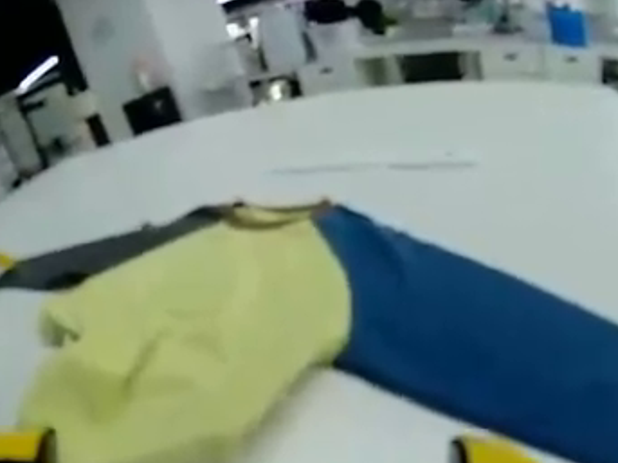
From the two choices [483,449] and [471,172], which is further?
[471,172]

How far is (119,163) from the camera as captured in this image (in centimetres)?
104.5

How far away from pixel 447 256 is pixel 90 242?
0.500 metres

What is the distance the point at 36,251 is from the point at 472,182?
713 millimetres

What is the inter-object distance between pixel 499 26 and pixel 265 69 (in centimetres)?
447.9

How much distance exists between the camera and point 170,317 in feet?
0.989

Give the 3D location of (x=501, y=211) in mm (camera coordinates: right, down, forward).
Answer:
(197, -23, 350)

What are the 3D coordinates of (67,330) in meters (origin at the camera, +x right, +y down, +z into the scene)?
(-0.226, 0.093, 0.296)

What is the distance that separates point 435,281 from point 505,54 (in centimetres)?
222.8

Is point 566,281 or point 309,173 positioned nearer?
point 566,281

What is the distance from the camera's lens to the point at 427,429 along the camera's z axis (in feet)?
0.586

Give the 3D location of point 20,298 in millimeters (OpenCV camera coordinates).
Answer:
(-402, 89, 413)

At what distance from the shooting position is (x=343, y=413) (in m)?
0.200

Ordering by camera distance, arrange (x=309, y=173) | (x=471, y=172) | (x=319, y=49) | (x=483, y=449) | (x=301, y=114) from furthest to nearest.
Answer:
(x=319, y=49) → (x=301, y=114) → (x=309, y=173) → (x=471, y=172) → (x=483, y=449)

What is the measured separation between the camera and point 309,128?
2.582 feet

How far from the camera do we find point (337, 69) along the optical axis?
7.544 feet

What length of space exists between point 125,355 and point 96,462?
0.085 metres

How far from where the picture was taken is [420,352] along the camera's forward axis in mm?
224

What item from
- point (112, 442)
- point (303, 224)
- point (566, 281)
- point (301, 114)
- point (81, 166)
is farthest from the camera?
point (81, 166)

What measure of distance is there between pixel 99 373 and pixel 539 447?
0.280 m

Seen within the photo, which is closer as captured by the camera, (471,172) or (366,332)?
(366,332)

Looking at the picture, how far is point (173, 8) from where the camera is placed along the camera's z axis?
2.565m

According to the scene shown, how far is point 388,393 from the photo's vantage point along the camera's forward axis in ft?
0.677
